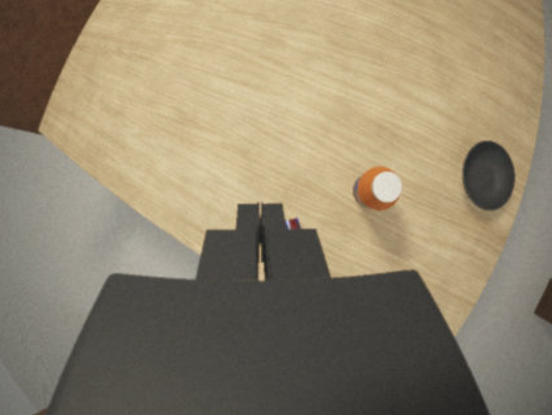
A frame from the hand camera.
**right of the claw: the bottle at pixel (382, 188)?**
yes

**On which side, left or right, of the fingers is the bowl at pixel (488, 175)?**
Pretty sure it's right.

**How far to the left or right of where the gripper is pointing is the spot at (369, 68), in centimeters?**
19 cm to the right.

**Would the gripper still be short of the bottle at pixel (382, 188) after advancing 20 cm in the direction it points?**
no

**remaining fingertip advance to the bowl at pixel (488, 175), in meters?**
Approximately 0.19 m.

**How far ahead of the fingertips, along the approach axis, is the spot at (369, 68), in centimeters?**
Close to 33 cm.

